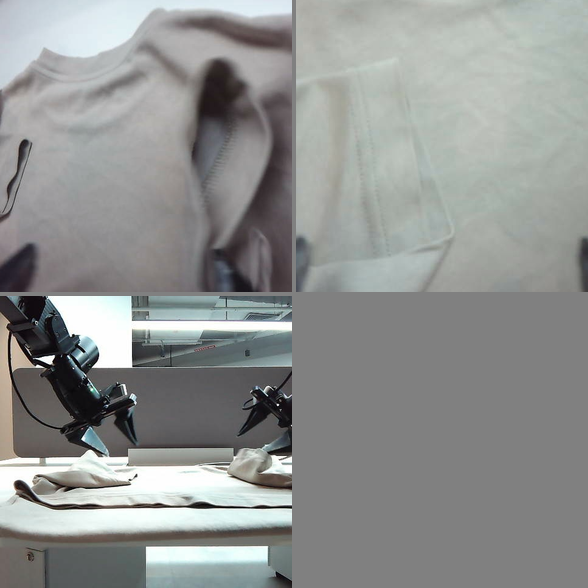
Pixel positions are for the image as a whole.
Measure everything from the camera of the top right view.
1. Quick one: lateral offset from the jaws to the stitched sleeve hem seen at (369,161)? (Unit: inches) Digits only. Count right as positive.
-1.6
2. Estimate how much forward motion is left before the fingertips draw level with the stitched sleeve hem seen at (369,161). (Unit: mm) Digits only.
69
